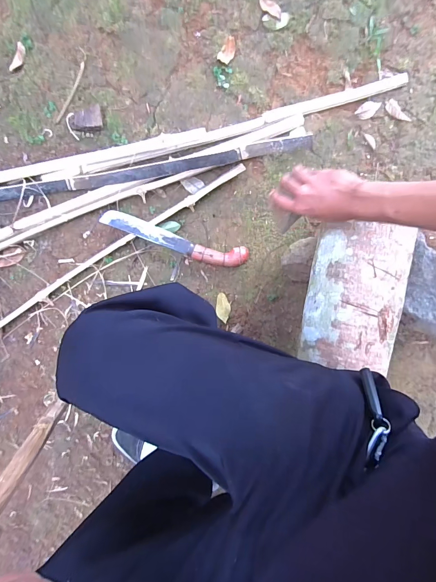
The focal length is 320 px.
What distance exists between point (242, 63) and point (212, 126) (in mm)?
162

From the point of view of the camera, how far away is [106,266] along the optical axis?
78.5cm

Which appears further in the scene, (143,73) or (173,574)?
(143,73)

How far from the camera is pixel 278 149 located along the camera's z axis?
727 mm

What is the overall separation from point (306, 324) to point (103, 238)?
1.719 feet

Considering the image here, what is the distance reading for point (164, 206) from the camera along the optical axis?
31.56 inches

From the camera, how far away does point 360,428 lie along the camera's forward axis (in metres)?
0.355

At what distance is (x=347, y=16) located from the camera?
2.562ft

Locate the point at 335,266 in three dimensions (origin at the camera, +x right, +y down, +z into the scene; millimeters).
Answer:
(201, -42, 550)

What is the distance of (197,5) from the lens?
788 millimetres

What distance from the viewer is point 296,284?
781 mm

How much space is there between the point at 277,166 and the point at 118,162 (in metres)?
0.382

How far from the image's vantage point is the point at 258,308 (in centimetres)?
78.6

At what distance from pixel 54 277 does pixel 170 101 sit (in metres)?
0.516

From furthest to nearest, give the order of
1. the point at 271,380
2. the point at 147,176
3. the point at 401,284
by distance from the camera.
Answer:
the point at 147,176
the point at 401,284
the point at 271,380

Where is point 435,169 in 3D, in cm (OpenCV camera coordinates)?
(52.6, -29.3, 77.9)

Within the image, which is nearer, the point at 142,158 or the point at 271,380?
the point at 271,380

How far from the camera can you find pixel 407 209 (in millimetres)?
378

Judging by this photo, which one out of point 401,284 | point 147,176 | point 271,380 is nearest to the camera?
point 271,380

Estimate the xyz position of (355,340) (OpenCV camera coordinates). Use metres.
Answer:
(0.226, 0.081, 0.527)

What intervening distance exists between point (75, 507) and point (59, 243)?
653 mm

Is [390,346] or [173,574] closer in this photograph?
[173,574]

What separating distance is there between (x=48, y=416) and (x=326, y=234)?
1.741 feet
